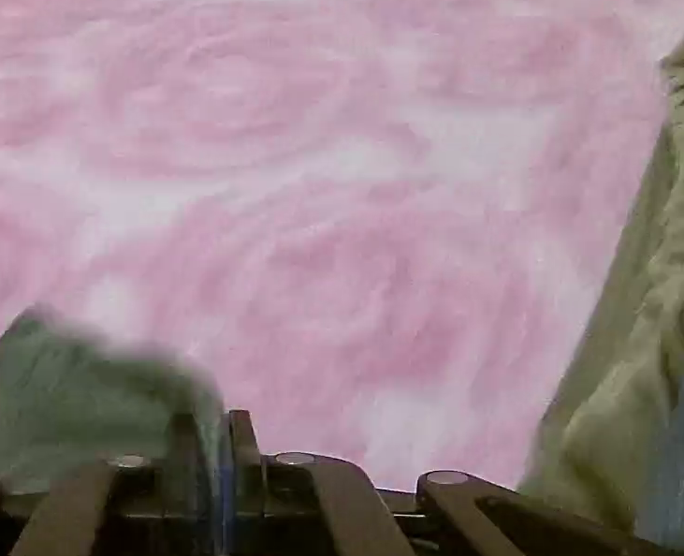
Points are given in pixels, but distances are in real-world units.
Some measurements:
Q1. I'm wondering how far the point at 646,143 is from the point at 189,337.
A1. I get 17.2 cm.

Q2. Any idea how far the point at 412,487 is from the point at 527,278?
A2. Straight line: 7.2 cm.

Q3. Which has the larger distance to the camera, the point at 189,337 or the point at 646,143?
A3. The point at 646,143 is deeper.

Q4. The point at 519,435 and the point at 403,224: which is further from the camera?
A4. The point at 403,224, it's more distant.

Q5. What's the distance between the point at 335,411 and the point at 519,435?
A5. Just about 4.9 cm.

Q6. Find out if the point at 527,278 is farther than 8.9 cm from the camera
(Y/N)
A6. Y.

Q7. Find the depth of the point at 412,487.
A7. Maybe 16.9 cm.

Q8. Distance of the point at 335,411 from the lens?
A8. Roughly 18.1 cm.

